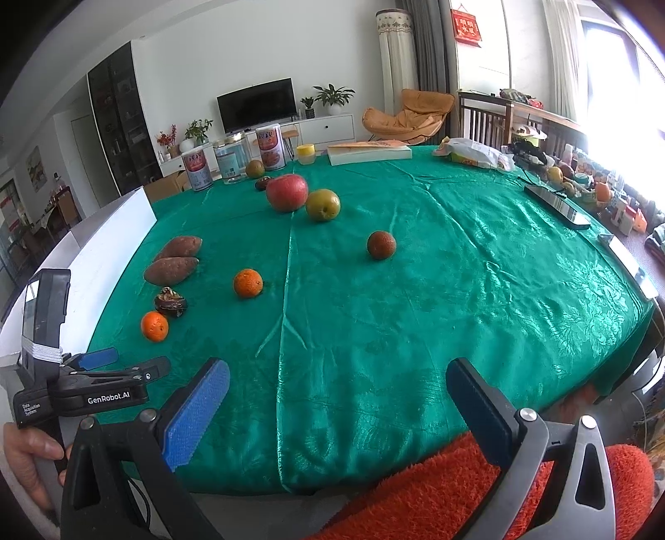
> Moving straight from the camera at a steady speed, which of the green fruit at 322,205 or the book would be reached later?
The book
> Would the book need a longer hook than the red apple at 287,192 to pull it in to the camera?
Yes
